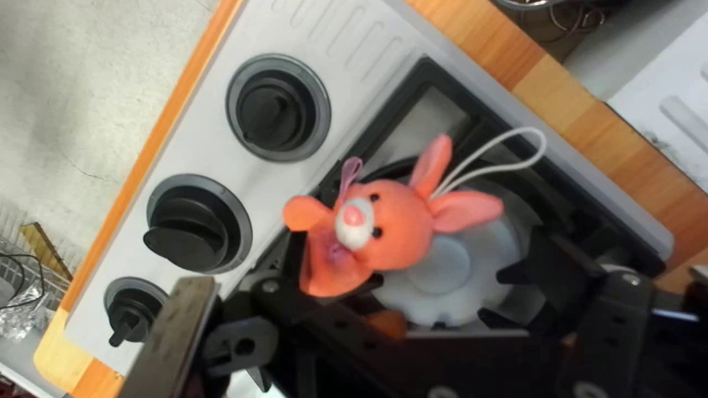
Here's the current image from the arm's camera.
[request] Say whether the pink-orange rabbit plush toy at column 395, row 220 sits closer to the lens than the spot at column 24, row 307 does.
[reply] Yes
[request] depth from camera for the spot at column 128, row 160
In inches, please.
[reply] 36.0 inches
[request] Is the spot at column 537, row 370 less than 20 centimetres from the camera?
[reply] Yes
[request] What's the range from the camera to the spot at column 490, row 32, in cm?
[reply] 16.8 centimetres
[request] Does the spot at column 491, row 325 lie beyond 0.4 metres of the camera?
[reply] No
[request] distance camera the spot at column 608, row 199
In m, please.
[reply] 0.173 metres
